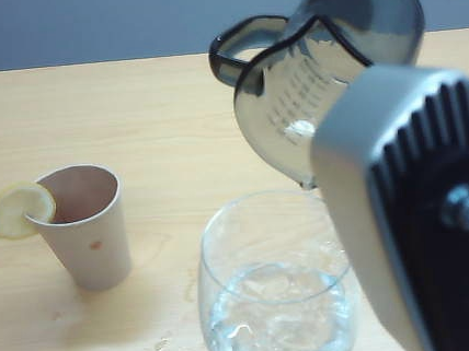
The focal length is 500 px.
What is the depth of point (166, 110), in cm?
65.0
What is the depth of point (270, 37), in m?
0.198
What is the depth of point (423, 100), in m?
0.076
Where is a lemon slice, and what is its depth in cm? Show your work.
Pixel: (23, 199)
Edge pixels: (1, 191), (35, 229)
Size in pixels = √((35 - 1)² + (229 - 191)²) = 51 px
Real size ≈ 3.8 cm
Distance from the camera = focal length × real size / size in pixels = 500 × 3.8 / 51 = 37.3 cm
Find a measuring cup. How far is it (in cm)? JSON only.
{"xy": [340, 33], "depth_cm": 16.7}
